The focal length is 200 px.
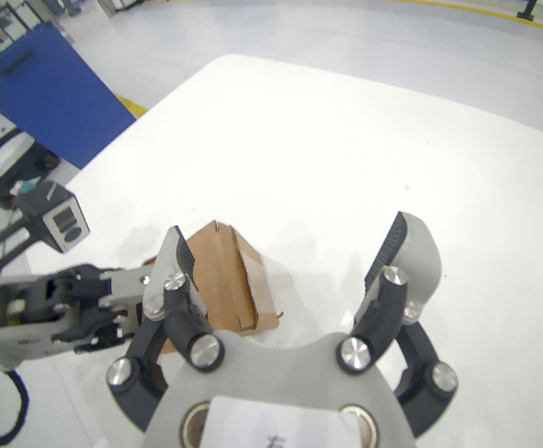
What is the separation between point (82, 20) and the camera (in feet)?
12.658

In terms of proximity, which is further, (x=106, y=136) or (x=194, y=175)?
(x=106, y=136)

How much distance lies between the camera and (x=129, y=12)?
389.7cm

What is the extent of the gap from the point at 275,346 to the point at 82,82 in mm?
1279

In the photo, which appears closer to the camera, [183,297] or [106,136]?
[183,297]

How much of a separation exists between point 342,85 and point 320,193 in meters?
0.231

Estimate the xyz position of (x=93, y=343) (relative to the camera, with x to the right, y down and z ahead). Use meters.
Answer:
(-0.144, 0.100, 0.143)

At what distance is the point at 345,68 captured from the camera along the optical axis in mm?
1537

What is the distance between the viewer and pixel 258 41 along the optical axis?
2.035m

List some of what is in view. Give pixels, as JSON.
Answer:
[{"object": "carton", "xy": [224, 279]}]

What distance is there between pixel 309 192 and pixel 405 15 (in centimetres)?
264.1

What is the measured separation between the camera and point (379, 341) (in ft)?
0.206

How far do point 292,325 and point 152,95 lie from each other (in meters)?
2.440

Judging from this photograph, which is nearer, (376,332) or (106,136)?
(376,332)

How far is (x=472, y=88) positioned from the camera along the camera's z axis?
3.952 feet

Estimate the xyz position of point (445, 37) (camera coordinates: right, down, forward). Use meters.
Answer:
(1.319, -1.405, 1.508)

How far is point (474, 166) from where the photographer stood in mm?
244

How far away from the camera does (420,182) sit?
24.7cm
